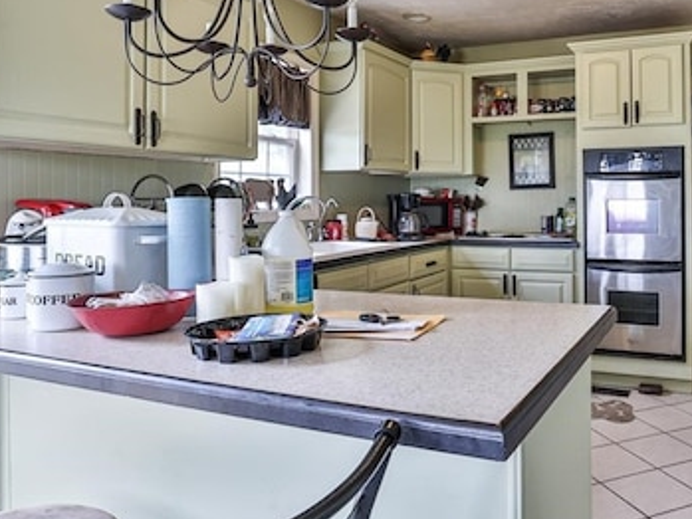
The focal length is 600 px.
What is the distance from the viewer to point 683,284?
3.37 metres

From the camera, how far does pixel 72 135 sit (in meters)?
2.23

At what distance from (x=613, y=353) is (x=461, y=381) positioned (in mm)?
3151

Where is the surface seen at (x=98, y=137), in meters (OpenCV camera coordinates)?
(-0.86, -0.44, 2.31)

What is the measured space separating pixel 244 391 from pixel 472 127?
377cm

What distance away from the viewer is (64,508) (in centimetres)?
127

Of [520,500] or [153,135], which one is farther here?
[153,135]

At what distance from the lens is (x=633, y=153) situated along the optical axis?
344 cm

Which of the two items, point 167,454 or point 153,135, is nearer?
point 167,454

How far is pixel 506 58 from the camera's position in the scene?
14.5 feet

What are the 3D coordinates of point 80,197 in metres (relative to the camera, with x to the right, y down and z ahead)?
(-1.04, -0.26, 2.62)

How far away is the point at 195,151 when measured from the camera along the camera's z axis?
2.70m

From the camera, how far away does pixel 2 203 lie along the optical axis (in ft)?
7.82

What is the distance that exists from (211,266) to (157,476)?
49cm

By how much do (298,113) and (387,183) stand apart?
1164 mm

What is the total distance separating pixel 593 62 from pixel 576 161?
2.57 ft

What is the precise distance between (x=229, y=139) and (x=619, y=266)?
7.90 feet

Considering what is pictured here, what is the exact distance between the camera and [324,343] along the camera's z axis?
124 centimetres

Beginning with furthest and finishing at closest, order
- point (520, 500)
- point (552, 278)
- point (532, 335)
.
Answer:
point (552, 278)
point (532, 335)
point (520, 500)

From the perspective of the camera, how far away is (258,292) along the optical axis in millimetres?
1386

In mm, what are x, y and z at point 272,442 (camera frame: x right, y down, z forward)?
(-121, 324, 1134)

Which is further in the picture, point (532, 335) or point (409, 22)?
point (409, 22)

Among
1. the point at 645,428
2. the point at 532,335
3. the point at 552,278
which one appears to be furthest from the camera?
the point at 552,278
